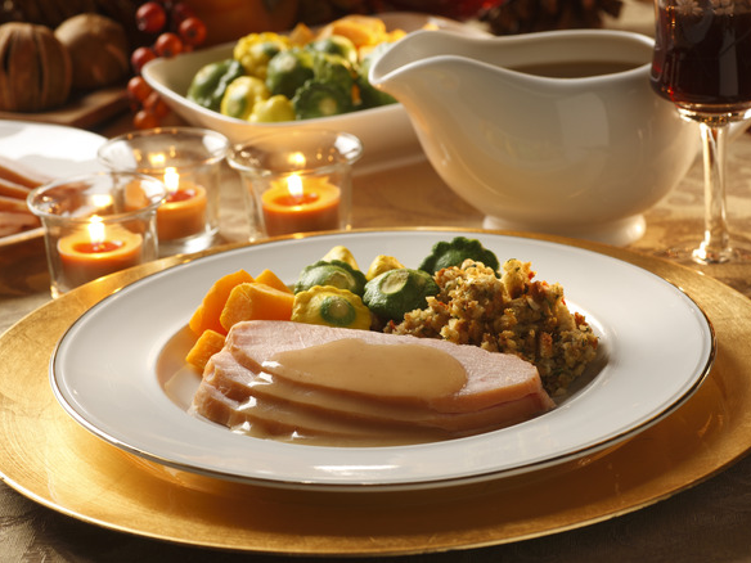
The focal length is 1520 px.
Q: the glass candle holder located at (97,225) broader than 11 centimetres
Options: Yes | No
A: No
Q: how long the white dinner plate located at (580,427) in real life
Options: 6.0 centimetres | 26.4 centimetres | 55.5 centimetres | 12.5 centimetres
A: 26.4 centimetres
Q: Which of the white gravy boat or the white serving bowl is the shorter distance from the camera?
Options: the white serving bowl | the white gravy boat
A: the white gravy boat
